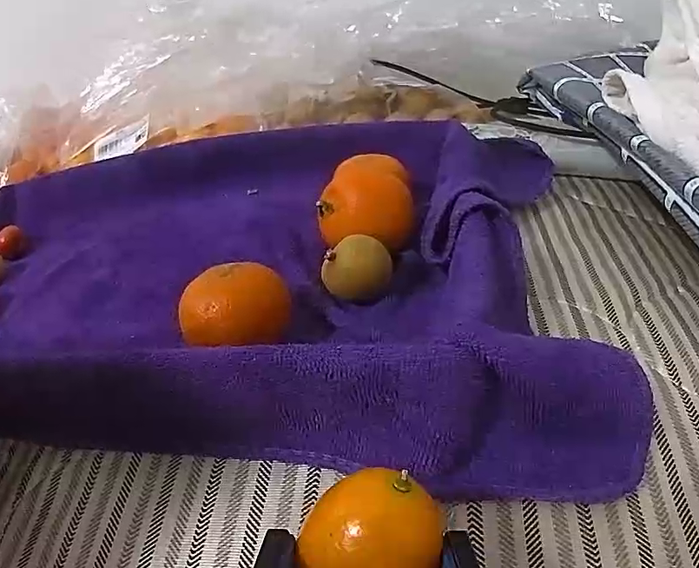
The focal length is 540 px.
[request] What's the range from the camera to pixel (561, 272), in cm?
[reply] 22.7 centimetres.
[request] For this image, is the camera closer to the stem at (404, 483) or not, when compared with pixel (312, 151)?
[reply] Yes.
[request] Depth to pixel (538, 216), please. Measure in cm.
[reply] 27.2 centimetres.
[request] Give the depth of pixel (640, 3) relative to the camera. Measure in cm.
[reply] 31.4 centimetres.
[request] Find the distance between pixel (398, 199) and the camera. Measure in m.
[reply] 0.220 metres.
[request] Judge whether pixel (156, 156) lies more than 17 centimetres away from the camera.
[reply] Yes.
